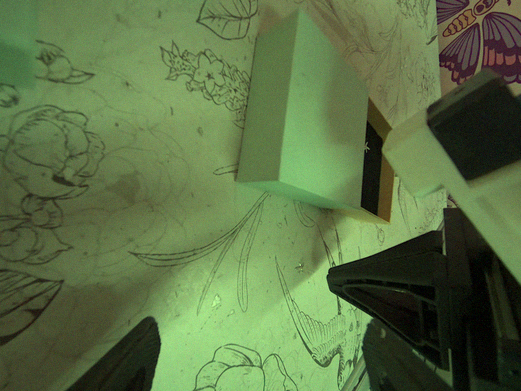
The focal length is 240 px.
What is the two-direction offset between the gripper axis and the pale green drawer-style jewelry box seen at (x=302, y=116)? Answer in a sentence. The alignment correction needed for the pale green drawer-style jewelry box seen at (x=302, y=116) in the tool frame is 22 mm right and 65 mm up.
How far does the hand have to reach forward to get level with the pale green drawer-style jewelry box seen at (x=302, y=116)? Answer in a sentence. The fingertips would draw even with the pale green drawer-style jewelry box seen at (x=302, y=116) after a forward move of 76 mm.
